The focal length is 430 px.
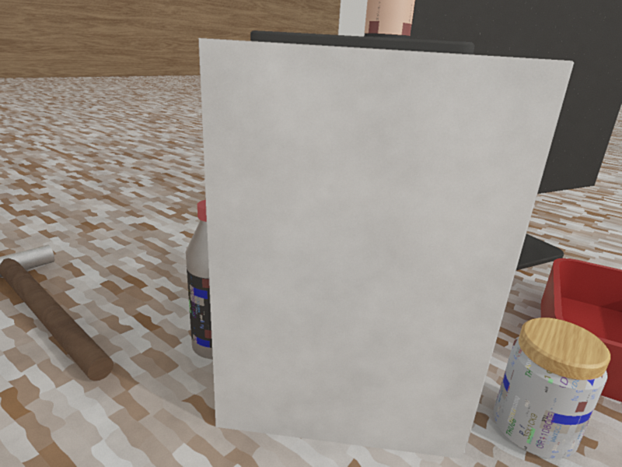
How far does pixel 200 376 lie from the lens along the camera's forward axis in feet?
1.414

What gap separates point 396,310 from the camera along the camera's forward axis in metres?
0.310

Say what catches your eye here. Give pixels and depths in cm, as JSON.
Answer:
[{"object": "phone", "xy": [364, 42], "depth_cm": 29.4}, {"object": "jar", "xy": [550, 387], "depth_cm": 33.5}]

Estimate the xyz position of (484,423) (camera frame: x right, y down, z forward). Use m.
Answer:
(0.161, 0.176, 0.396)

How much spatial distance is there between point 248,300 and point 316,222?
0.082 meters

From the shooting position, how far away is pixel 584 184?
82.0cm

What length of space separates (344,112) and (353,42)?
0.228 ft

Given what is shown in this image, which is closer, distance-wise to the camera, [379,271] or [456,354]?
[379,271]

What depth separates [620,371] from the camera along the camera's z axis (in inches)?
16.60

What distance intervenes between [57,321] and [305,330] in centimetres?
30.2

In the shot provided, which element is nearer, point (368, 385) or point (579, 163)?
point (368, 385)

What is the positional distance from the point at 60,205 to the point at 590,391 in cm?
88.0

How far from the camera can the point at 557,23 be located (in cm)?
63.0

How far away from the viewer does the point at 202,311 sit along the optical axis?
43.2 cm

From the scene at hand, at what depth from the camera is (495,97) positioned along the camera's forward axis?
0.247 m

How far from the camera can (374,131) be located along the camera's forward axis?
0.262 metres

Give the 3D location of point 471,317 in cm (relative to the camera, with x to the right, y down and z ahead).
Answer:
(11.5, 6.0, 30.6)

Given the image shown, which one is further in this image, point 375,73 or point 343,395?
point 343,395
